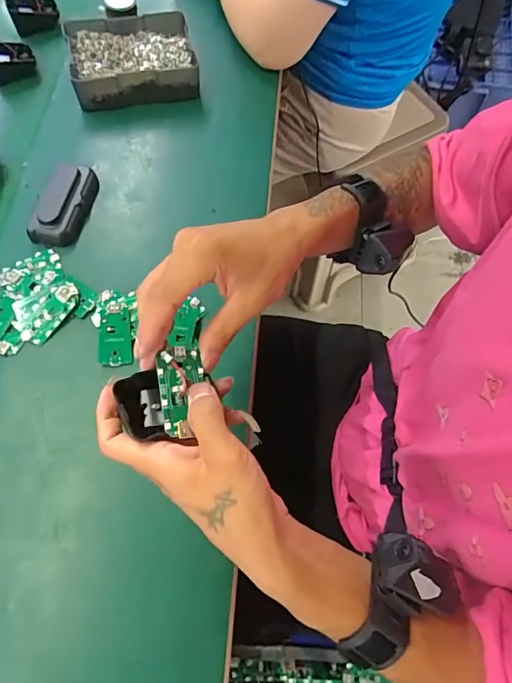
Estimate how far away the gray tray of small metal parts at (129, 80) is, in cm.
59.5
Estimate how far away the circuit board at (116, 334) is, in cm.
45.2
